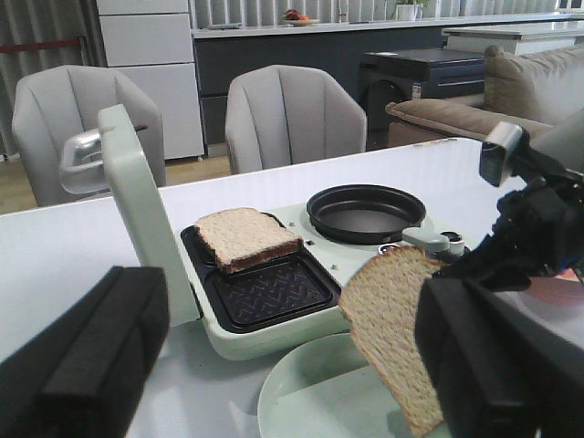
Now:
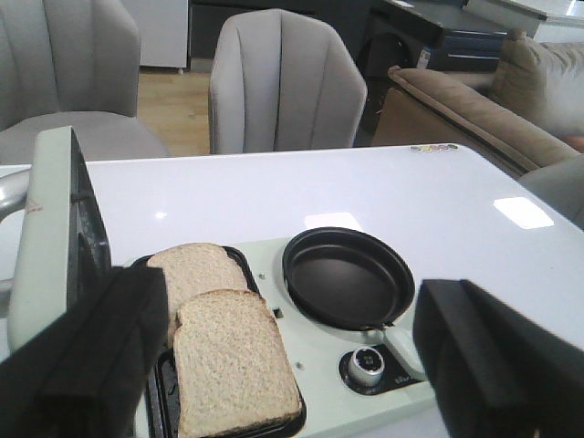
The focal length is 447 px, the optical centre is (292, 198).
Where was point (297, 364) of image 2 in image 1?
[332, 267]
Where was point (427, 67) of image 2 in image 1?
[421, 98]
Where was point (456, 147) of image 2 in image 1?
[456, 139]
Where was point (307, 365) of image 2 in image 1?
[340, 267]
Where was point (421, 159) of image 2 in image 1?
[425, 152]
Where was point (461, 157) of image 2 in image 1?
[461, 145]
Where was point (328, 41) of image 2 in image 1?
[323, 82]
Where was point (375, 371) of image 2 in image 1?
hidden
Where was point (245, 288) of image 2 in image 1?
[279, 227]
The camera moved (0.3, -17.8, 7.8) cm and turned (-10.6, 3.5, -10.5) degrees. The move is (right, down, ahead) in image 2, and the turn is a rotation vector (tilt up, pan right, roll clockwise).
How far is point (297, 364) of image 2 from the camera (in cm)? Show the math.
Same point in image 1: (332, 267)
Lens distortion: small
With the camera's turn undone = (332, 267) rotated by (10.6, -3.5, 10.5) degrees = (299, 188)
Shift in y = 188 - 364 = -176 px
Pixels from centre = 188 - 198 = -10 px
Depth = (focal length * move down - pixels from centre * move ahead) / shift = (447 * (-17.8) - (-10) * 7.8) / (-176) = (-7956.6 - (-78)) / (-176) = -7878.6 / (-176) = 44.8 cm
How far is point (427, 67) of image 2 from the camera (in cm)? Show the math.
Same point in image 1: (421, 98)
Lens distortion: small
With the camera's turn undone = (421, 98) rotated by (10.6, -3.5, 10.5) degrees = (423, 34)
Shift in y = 34 - 67 = -33 px
Pixels from centre = 34 - 198 = -164 px
Depth = (focal length * move down - pixels from centre * move ahead) / shift = (447 * (-17.8) - (-164) * 7.8) / (-33) = (-7956.6 - (-1279.2)) / (-33) = -6677.4 / (-33) = 202.3 cm
